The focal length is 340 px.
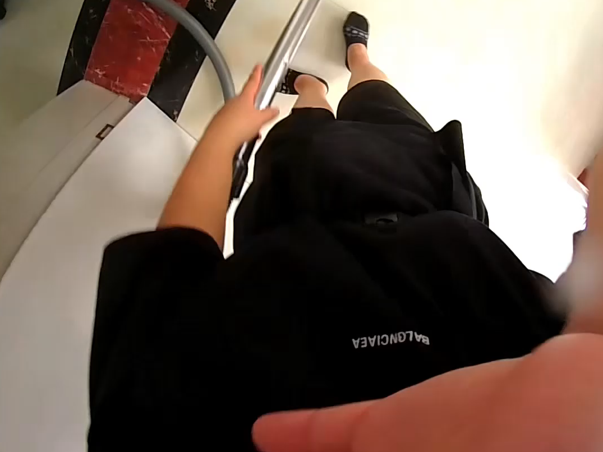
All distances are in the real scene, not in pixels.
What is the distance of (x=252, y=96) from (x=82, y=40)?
988mm

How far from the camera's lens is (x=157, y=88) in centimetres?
112.1

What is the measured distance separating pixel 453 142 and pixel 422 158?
105mm

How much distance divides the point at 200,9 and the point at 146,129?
441mm

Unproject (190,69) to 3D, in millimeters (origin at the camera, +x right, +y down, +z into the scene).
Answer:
(-398, -534, 1068)

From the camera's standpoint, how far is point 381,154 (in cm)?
44.9

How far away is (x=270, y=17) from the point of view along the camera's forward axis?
3.084 feet

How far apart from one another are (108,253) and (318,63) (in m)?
0.940

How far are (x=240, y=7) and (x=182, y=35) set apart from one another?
0.227 m

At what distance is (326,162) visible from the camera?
42.8cm

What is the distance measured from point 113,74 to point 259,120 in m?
0.947

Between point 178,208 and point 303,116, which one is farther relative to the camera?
point 303,116

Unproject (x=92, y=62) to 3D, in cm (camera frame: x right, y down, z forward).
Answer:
(-79.7, -57.2, 99.6)

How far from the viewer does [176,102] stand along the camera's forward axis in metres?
1.148

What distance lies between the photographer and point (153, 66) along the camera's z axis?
1.044 m

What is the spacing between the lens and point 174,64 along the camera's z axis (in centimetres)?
105.2

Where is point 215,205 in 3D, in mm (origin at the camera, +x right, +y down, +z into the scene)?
(-107, -23, 419)

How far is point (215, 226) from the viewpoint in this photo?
41.1 centimetres

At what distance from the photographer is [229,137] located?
445mm
